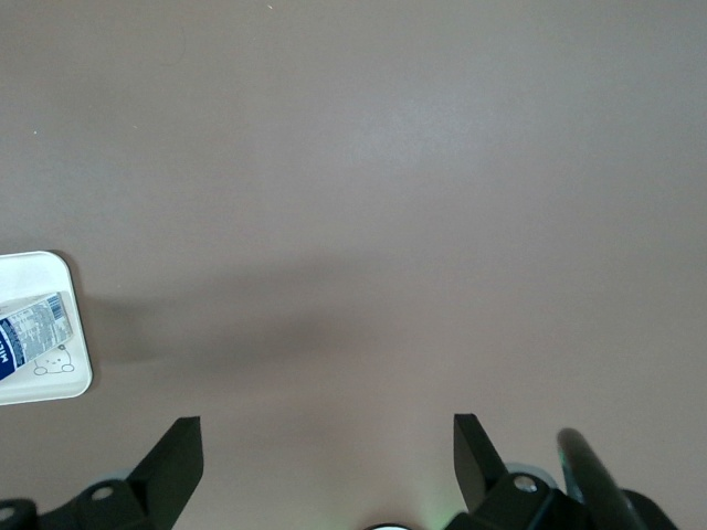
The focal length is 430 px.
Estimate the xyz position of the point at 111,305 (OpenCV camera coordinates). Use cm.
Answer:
(-35.5, 5.6, 61.5)

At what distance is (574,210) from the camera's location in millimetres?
594

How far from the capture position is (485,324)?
622 mm

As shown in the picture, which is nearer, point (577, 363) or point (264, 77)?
point (264, 77)

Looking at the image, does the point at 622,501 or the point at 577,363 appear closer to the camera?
the point at 622,501

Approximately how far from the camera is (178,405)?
0.643m

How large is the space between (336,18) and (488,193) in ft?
1.008

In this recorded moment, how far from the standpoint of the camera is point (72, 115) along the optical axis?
0.570m

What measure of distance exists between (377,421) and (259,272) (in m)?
0.286

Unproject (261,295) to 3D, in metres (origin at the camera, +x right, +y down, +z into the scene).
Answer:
(-0.136, 0.041, 0.614)

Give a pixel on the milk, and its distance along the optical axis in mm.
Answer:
(32, 331), 544 mm

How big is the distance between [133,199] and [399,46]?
41.6cm

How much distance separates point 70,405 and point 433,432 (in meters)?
0.554

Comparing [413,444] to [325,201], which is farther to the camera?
[413,444]

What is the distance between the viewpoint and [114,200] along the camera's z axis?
0.589 metres

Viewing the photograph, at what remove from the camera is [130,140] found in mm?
576

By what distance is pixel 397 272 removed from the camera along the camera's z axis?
23.97 inches

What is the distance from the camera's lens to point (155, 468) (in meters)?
0.115
